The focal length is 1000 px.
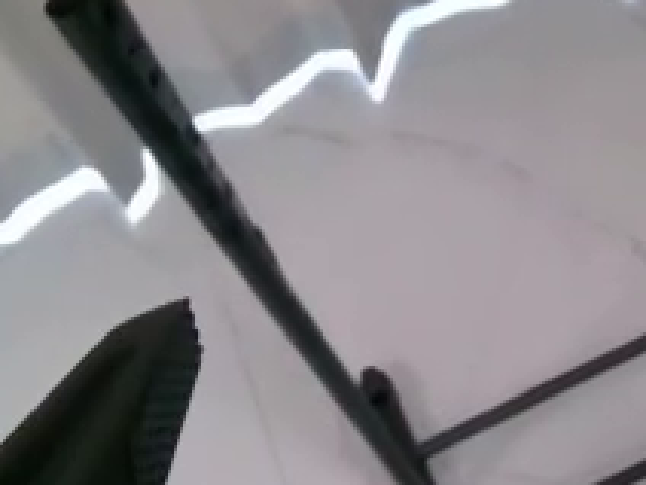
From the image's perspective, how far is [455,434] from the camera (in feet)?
3.774

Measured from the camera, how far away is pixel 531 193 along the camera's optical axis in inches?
52.15

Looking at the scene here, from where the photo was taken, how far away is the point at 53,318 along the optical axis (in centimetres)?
144.5

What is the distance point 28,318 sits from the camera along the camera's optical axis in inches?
57.39

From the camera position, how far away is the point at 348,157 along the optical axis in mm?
1452

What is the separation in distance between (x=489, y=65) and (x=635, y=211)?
341 millimetres

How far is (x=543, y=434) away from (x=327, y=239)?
1.395 feet

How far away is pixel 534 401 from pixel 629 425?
0.116m

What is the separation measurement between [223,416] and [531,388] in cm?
39.1

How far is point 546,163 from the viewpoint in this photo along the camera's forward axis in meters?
1.343

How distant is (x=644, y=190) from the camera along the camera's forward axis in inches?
50.11

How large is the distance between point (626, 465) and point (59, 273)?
33.40 inches

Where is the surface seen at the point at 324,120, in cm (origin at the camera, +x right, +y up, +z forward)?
(1.0, 17.6, 150.5)

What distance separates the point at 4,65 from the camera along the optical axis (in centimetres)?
138.5

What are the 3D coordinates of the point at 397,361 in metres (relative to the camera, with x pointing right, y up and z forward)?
(0.096, -0.150, 1.239)

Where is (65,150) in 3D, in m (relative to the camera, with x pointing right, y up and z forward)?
(-0.359, 0.125, 1.527)

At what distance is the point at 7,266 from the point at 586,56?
888mm

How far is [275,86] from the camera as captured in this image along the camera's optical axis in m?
1.565
